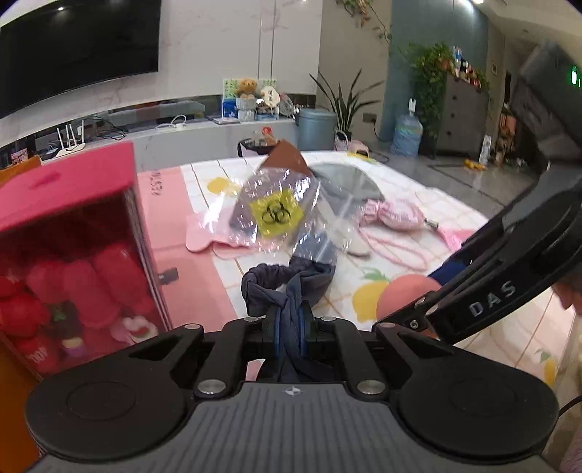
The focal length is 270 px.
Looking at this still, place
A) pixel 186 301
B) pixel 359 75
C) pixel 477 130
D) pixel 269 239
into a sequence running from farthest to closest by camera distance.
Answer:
pixel 477 130 > pixel 359 75 > pixel 269 239 > pixel 186 301

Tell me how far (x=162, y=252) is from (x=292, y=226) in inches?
5.12

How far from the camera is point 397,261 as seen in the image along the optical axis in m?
0.257

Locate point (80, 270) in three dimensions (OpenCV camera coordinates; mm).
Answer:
(-102, 13, 103)

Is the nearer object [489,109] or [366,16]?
[366,16]

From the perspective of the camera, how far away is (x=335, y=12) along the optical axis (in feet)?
5.004

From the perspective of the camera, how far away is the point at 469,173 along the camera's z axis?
2.228m

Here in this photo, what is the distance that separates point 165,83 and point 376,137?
187.6 centimetres

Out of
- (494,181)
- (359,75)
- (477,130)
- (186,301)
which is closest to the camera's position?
(186,301)

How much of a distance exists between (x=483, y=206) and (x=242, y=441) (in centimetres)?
205.6

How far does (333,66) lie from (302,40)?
0.337m

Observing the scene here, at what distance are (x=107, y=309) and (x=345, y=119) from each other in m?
2.061

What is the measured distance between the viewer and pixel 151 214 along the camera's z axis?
0.307 m

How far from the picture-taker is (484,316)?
0.089 metres

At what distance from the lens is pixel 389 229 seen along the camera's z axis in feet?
1.008

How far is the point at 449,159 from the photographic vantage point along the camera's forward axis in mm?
2553

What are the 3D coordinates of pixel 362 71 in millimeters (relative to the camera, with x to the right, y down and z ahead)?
(593, -1448, 1909)

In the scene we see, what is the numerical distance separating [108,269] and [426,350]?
0.458ft

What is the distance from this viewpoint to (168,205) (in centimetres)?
32.8

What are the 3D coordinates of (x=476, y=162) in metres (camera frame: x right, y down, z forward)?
(2.350, -1.033, 2.788)

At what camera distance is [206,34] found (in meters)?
1.284

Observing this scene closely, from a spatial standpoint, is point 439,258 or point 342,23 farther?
point 342,23

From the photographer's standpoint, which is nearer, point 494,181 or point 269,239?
point 269,239
